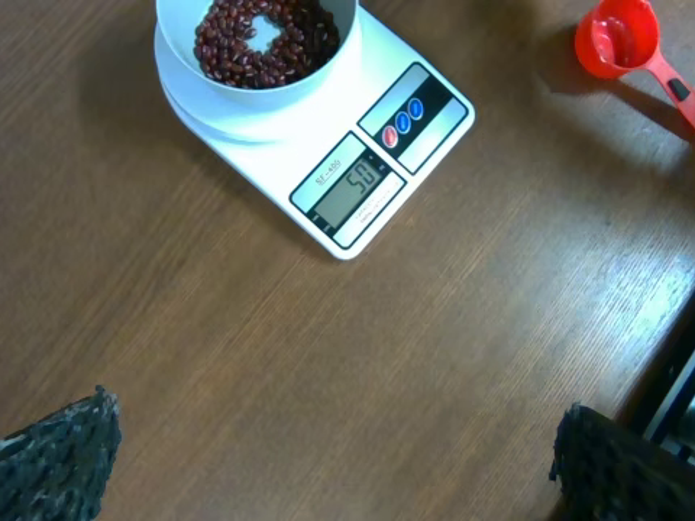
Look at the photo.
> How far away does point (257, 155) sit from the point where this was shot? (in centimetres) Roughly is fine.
33
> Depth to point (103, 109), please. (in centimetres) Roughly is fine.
35
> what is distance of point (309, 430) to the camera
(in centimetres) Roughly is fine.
32
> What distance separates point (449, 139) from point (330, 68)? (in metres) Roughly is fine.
0.11
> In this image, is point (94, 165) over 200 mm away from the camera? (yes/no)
Yes
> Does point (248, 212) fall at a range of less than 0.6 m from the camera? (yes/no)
Yes
